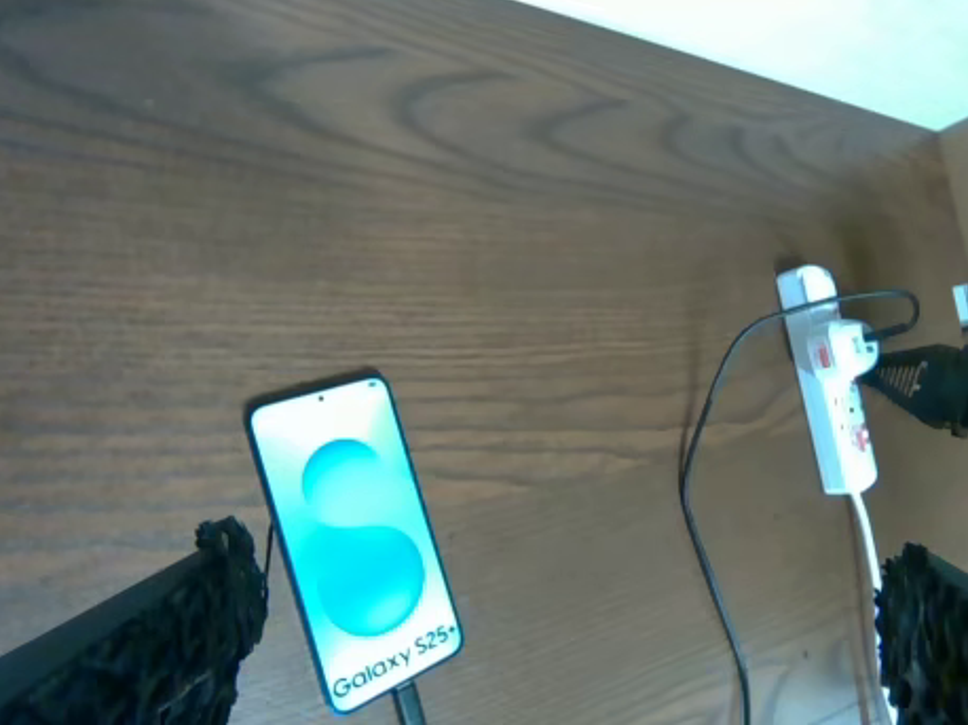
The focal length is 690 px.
In the gripper's forward direction, the gap from the tips to the phone at [324, 428] measures 9 in.
Aligning the TCP with the phone at [324, 428] requires a shift to the left.
